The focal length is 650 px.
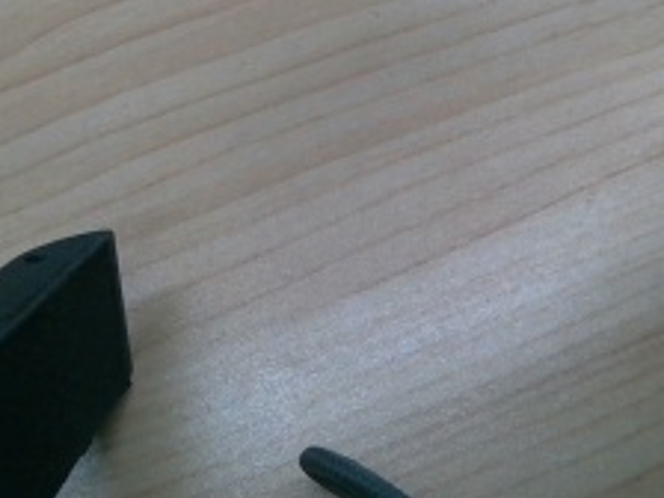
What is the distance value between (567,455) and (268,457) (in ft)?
0.143

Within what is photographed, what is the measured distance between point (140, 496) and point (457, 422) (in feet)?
0.154

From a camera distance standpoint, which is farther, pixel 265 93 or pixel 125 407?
pixel 265 93

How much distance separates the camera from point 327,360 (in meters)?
0.101

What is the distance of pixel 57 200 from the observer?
0.114m

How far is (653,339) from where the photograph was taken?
0.324 ft

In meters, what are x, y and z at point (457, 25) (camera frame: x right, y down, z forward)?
(0.025, -0.045, 0.124)

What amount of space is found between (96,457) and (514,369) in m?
0.063

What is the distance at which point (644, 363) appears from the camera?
97 millimetres

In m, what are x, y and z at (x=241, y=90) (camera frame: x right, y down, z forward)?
(-0.017, -0.030, 0.121)

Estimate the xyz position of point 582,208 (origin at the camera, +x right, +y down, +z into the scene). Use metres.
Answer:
(0.043, -0.007, 0.108)

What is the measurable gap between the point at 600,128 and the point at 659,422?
0.169 ft

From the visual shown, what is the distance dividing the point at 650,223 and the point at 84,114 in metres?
0.103

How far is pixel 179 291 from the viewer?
4.20 inches

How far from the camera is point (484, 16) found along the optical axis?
0.125 m

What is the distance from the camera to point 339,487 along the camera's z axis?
0.302 feet

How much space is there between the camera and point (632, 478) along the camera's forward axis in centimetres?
9.1

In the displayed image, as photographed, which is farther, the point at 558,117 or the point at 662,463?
the point at 558,117

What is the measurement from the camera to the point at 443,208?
0.110m

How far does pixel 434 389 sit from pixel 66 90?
87 mm
